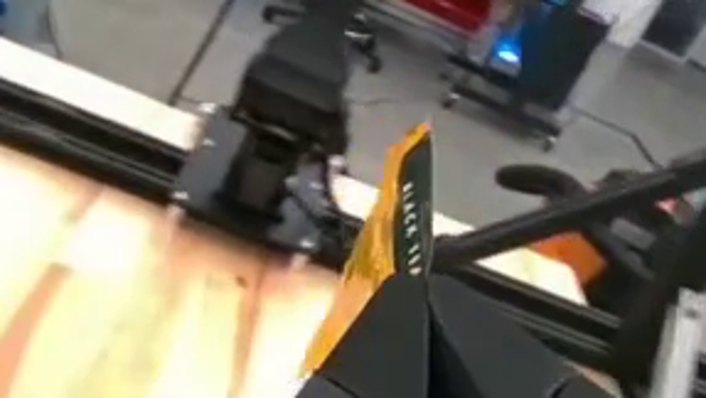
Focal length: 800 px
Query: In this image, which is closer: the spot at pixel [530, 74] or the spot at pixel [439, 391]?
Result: the spot at pixel [439, 391]
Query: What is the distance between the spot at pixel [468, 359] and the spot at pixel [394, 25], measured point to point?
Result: about 4.508 m
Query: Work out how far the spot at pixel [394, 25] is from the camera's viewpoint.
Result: about 4.471 m
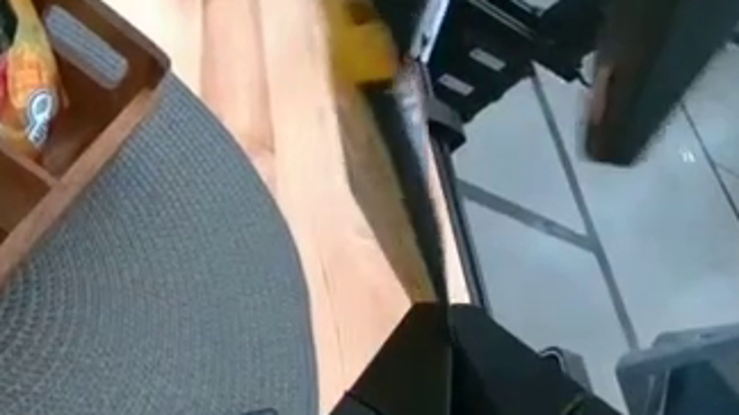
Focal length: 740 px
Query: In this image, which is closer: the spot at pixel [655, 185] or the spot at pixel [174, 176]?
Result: the spot at pixel [174, 176]
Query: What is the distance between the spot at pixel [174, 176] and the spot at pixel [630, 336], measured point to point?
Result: about 2.249 m
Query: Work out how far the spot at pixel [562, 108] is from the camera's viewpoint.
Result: about 3.042 m
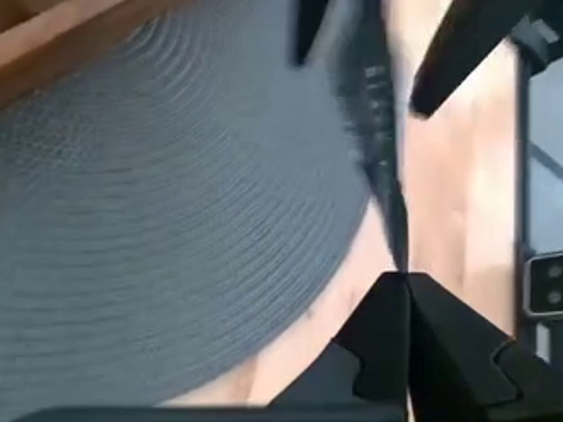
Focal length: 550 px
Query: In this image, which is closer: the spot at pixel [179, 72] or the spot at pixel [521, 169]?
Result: the spot at pixel [179, 72]
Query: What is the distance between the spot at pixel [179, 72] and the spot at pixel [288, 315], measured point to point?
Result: about 0.128 m
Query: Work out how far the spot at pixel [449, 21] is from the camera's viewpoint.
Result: about 0.115 m
